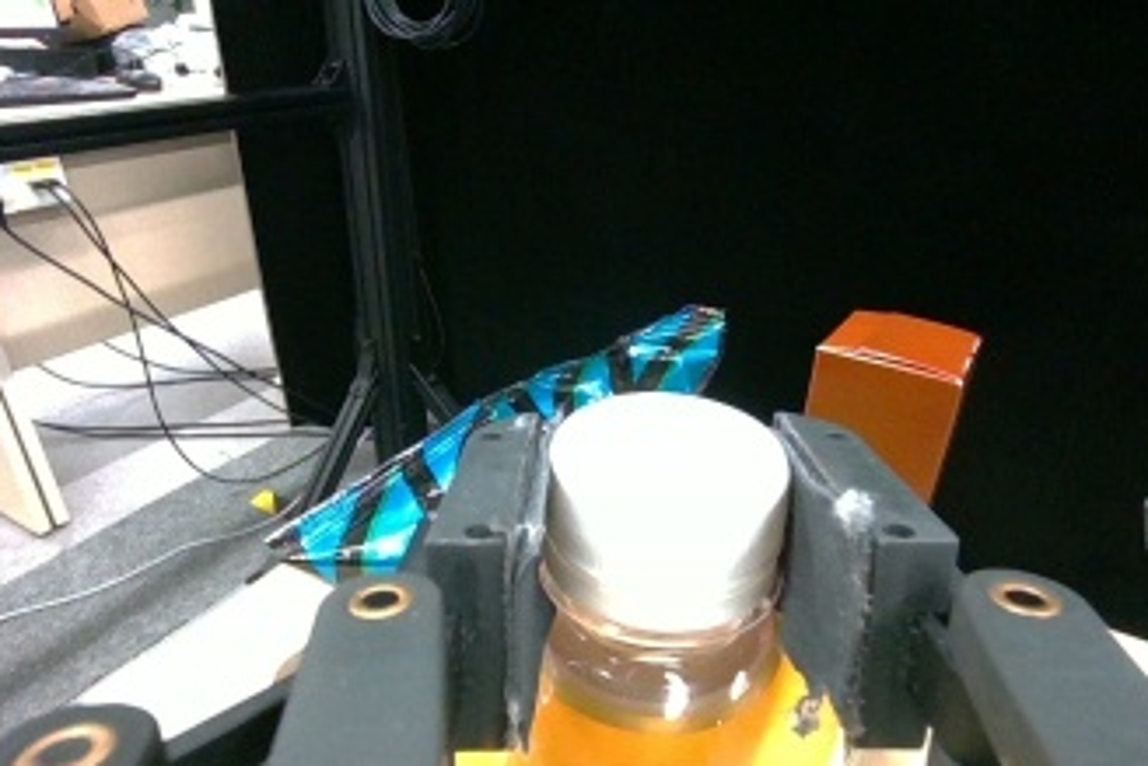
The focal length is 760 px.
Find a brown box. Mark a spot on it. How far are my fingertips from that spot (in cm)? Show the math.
Where the fingertips would meet: pixel (662, 471), depth ≈ 11.4 cm
Brown box: pixel (894, 358), depth ≈ 25.5 cm
Ahead = object depth - fingertip depth = 25.5 - 11.4 = 14.1 cm
Right of the fingertips ≈ 9.0 cm
Down from the fingertips ≈ -2.9 cm
Distance = √(ahead² + right² + down²) = √(14.1² + 9.0² + (-2.9)²) = 17.0 cm
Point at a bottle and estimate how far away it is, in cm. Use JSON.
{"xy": [687, 746], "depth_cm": 8.7}
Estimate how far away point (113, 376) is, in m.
1.939
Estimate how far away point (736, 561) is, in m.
0.081
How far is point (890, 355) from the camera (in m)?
0.257
